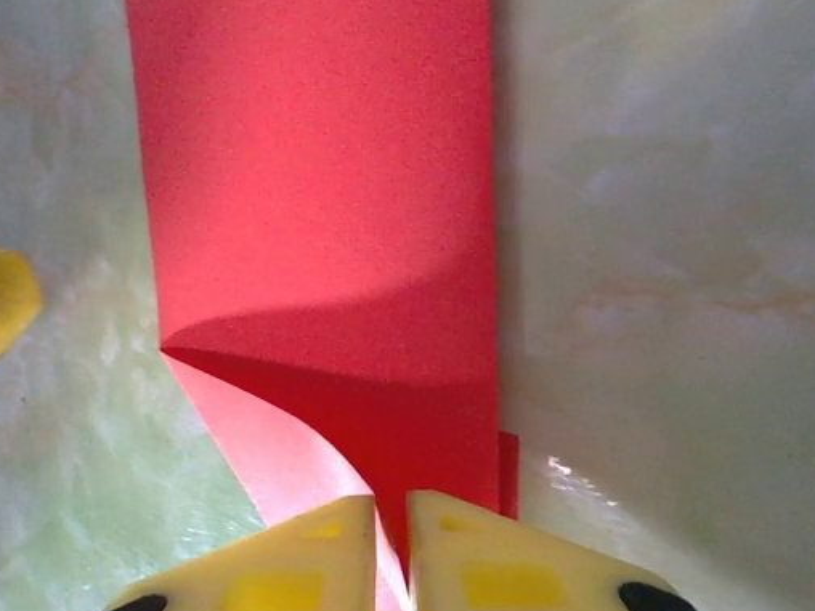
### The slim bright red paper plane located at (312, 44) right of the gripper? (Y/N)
N

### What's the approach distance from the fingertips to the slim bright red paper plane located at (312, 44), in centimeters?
5.6 centimeters

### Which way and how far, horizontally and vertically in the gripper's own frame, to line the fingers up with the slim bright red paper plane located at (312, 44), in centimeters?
left by 1.4 centimeters, up by 6.3 centimeters

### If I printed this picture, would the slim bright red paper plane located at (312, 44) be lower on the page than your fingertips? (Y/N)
N

